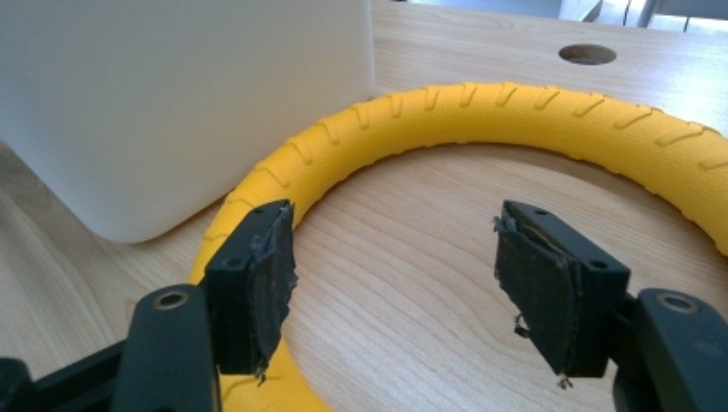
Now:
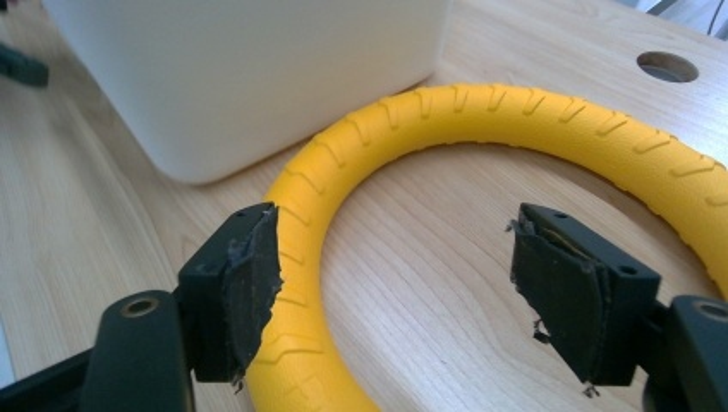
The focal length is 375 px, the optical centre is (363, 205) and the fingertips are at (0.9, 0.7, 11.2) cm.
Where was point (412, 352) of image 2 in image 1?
[397, 367]
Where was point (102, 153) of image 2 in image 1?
[36, 234]
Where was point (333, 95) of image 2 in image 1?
[268, 127]
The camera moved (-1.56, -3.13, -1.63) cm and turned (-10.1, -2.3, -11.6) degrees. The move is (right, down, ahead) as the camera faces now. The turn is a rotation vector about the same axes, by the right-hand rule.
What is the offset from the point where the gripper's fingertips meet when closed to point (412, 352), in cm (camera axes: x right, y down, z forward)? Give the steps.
In image 1: (397, 367)
Lens distortion: small
Without the rotation = (397, 367) rotated by (10.1, 2.3, 11.6) degrees = (385, 299)
Parallax in y = 299 - 352 = -53 px
Pixels from centre = 299 - 205 = 94 px
Depth = (focal length * move down - pixels from centre * move ahead) / parallax = (375 * (-3.13) - 94 * (-1.63)) / (-53) = (-1173.75 - (-153.22)) / (-53) = -1020.53 / (-53) = 19.3 cm
Right of the camera = (x - centre x) * depth / focal length = (412 - 363) * 19.3 / 375 = 2.5 cm
Down from the camera = (y - centre y) * depth / focal length = (352 - 205) * 19.3 / 375 = 7.6 cm
Offset = (right, down, depth) - fingertips = (2.5, 7.6, 19.3) - (0.9, 0.7, 11.2) = (1.6, 6.9, 8.1) cm
Would the fingertips close on that exact spot? no
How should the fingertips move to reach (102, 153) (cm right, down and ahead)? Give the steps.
In image 1: (36, 234)
Lens distortion: small
Without the rotation = (36, 234) rotated by (10.1, 2.3, 11.6) degrees = (64, 104)
Parallax in y = 104 - 153 = -49 px
Pixels from centre = 104 - 205 = -101 px
Depth = (focal length * move down - pixels from centre * move ahead) / parallax = (375 * (-3.13) - (-101) * (-1.63)) / (-49) = (-1173.75 - 164.63) / (-49) = -1338.38 / (-49) = 27.3 cm
Right of the camera ~ -19.2 cm
Down from the camera ~ -3.8 cm
Offset = (right, down, depth) - fingertips = (-19.2, -3.8, 27.3) - (0.9, 0.7, 11.2) = (-20.1, -4.5, 16.1) cm
Would the fingertips close on that exact spot? no
